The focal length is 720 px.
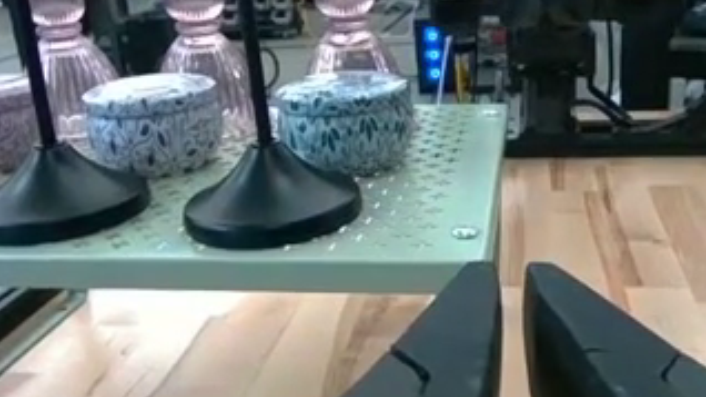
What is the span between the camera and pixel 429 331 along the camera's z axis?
8.1 centimetres

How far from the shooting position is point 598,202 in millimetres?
489

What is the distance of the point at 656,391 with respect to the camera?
0.210 ft

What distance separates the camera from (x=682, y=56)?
0.681 m

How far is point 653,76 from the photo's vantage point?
27.55 inches

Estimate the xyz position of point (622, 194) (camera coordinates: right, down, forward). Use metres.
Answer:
(0.194, -0.003, 0.496)

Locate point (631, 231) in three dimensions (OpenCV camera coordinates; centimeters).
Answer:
(17.9, 2.2, 44.4)

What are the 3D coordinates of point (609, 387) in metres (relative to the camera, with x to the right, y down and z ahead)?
(0.024, 0.018, 0.066)

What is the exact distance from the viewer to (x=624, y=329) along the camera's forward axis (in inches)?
3.07

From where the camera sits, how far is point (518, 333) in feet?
1.193

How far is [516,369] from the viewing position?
341 millimetres

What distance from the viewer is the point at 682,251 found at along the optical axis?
417mm
